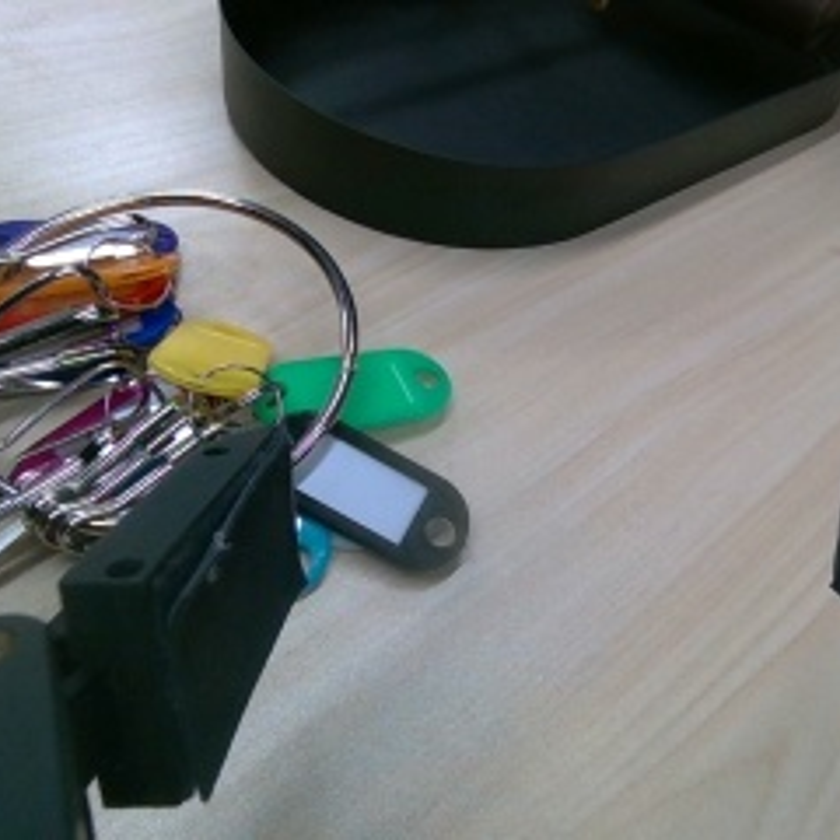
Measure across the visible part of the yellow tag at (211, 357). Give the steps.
True size ≈ 2.3 cm
Endpoints: (156, 347), (263, 368)
Apparent size = √((263 - 156)² + (368 - 347)²) = 109 px
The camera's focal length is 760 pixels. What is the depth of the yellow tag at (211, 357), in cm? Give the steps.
Distance from the camera = focal length × true size / apparent size = 760 × 2.3 / 109 = 16.0 cm
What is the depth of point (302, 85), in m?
0.257
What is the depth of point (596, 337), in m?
0.215
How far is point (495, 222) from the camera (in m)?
0.220
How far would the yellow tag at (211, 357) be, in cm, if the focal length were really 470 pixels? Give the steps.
Distance from the camera = focal length × true size / apparent size = 470 × 2.3 / 109 = 9.9 cm
